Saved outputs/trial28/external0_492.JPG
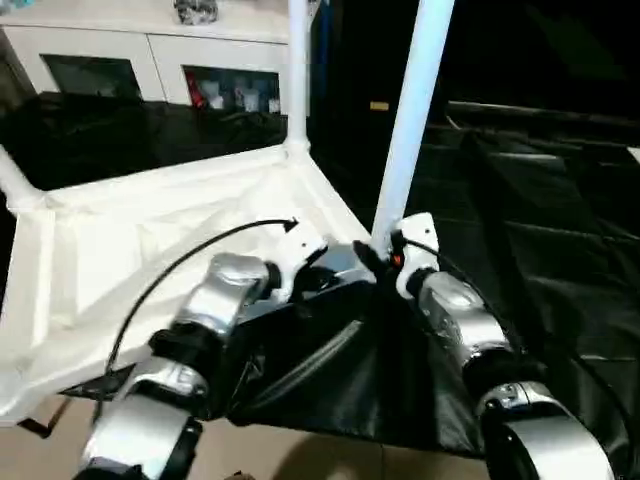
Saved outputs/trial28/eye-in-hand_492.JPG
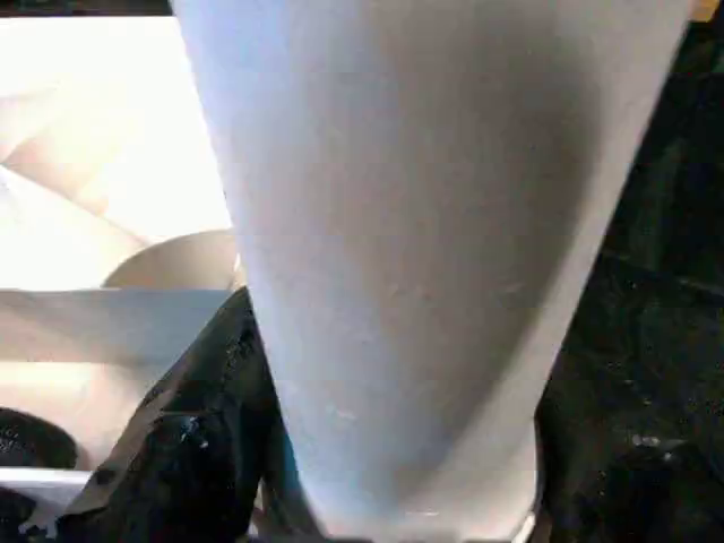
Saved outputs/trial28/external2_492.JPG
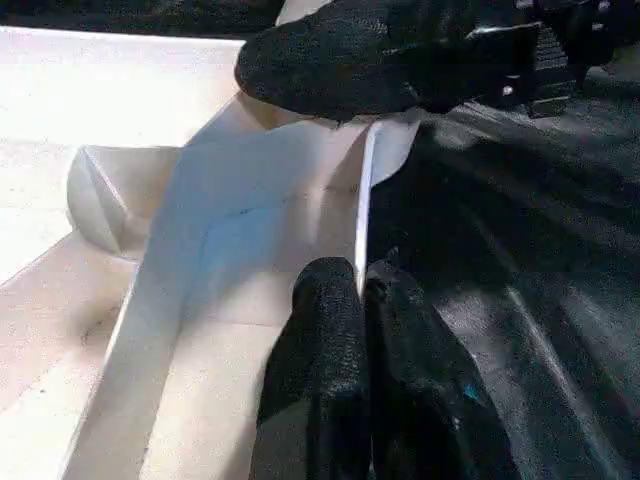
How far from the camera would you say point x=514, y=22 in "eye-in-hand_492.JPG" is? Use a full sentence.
The distance from the camera to point x=514, y=22 in "eye-in-hand_492.JPG" is 0.036 metres.
